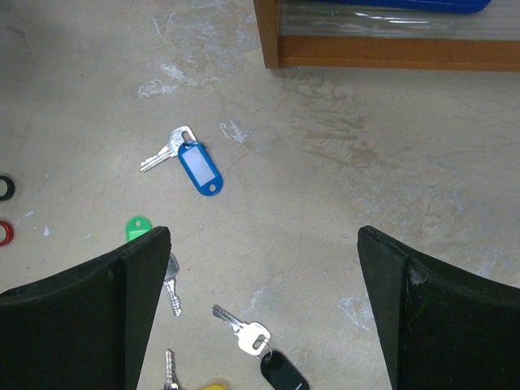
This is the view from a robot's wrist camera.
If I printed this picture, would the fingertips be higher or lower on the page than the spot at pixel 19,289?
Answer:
higher
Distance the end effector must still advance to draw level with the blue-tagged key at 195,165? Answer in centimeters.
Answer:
about 10.2 centimeters
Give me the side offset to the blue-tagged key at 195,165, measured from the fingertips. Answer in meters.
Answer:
left by 0.055 meters
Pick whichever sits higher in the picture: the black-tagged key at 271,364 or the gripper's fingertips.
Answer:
the gripper's fingertips
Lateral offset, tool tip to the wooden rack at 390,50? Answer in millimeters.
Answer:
right by 91 millimeters
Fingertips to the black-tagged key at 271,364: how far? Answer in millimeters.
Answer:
about 158 millimeters
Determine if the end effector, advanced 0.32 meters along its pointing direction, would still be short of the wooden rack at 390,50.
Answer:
no
